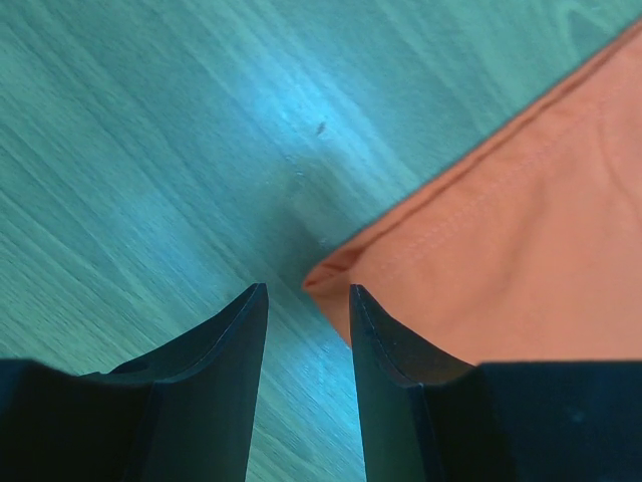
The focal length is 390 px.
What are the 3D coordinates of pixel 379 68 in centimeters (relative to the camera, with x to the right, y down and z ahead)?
(2.3, -7.1, 15.8)

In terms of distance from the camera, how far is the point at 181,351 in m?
0.084

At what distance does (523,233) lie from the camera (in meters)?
0.171

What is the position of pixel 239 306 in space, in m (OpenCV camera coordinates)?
(-0.025, 0.018, 0.118)

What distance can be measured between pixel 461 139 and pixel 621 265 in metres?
0.094

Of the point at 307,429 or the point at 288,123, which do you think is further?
the point at 307,429

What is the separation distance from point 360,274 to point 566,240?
9.2 centimetres

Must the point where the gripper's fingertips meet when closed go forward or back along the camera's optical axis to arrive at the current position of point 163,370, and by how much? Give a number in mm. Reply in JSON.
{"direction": "back", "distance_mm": 77}

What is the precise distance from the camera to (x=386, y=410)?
6.4 cm

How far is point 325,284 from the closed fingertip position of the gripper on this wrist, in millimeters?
24

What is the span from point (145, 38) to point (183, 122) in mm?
34

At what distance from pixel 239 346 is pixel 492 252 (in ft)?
0.397

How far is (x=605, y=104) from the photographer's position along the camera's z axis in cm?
16.3

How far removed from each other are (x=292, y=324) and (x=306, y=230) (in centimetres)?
4.3

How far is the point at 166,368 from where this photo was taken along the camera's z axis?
0.073m

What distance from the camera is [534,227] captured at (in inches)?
6.71

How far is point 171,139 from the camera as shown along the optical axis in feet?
0.518

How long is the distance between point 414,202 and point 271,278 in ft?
0.229

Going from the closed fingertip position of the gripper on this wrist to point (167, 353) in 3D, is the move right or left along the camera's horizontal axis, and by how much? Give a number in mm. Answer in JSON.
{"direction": "left", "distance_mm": 27}

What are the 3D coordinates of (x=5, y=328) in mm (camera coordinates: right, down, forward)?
(-137, 36, 167)

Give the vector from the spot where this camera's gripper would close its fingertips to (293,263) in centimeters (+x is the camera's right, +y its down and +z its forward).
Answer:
(-0.7, -1.1, 2.0)

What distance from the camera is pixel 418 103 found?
0.528 ft

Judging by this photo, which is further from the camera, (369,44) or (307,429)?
(307,429)

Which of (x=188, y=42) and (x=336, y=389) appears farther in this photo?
(x=336, y=389)

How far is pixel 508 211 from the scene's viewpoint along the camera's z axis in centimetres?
16.9
